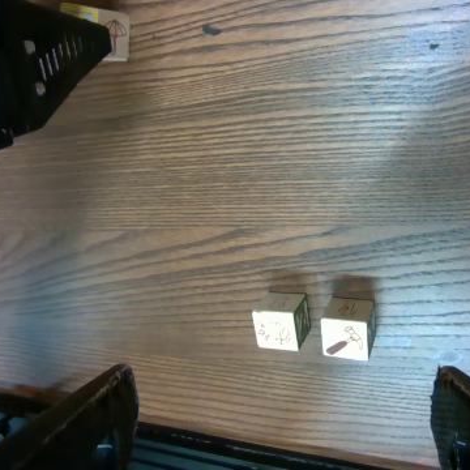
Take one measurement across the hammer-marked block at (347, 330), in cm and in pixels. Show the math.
Physical size: about 4.0 cm
Edge pixels: (345, 358), (350, 299)
Size in the image = sqrt((350 - 345)^2 + (358 - 299)^2) = 59 px
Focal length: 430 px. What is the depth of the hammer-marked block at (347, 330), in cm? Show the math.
Distance from the camera = focal length * physical size / size in the image = 430 * 4.0 / 59 = 29.2 cm
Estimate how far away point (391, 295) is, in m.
0.284
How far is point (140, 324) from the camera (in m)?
0.382
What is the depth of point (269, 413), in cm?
36.2
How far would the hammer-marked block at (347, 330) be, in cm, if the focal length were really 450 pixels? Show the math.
Distance from the camera = focal length * physical size / size in the image = 450 * 4.0 / 59 = 30.5 cm
